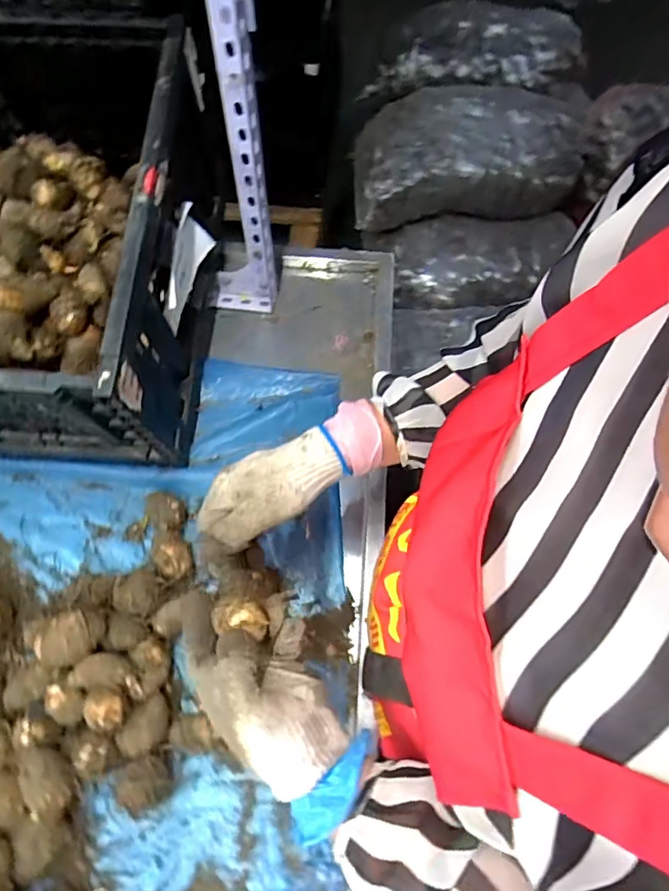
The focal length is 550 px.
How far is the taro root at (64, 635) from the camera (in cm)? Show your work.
Opposite edges: (33, 639), (101, 639)
Physical size ≈ 6.3 cm
Apparent size = 101 - 33 = 68 px
Depth = focal length · physical size / apparent size = 550 · 6.3 / 68 = 51.0 cm
